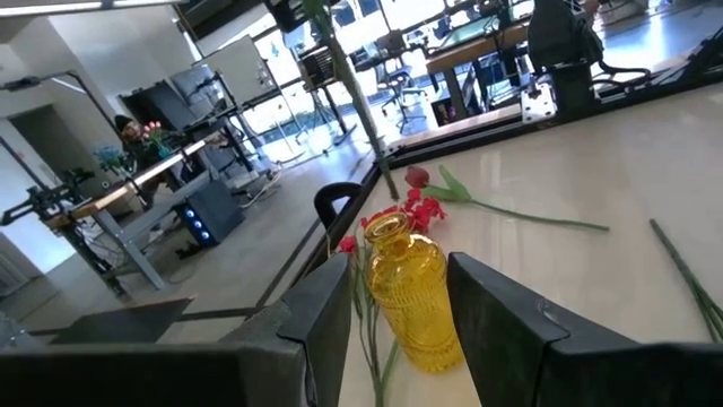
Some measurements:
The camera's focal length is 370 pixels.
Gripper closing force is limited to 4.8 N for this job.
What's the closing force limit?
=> 4.8 N
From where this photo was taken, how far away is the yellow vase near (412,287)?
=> approximately 0.9 ft
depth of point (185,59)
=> approximately 14.5 ft
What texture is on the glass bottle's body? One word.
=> Ribbed
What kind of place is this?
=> A robotics lab or workshop
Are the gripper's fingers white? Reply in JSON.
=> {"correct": false, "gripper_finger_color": "black"}
